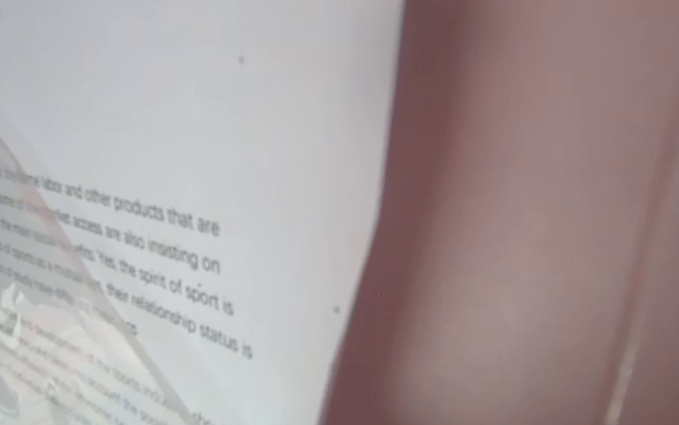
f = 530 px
Estimate the distance from the camera to pixel (36, 311). Use cm. Just the number.
12.7
Which has more distance from the camera: pixel (78, 346) or pixel (313, 248)?
pixel (78, 346)
which is nearer, pixel (20, 299) or pixel (224, 379)
pixel (224, 379)
how far away is pixel (313, 248) from pixel (20, 299)
Use cm. Just the number.
10.3
For this image, determine the depth of pixel (30, 44). Use cm. Just the number.
10.1
Please report the distance between the lens and pixel (33, 361). Use cm. Just the number.
13.5
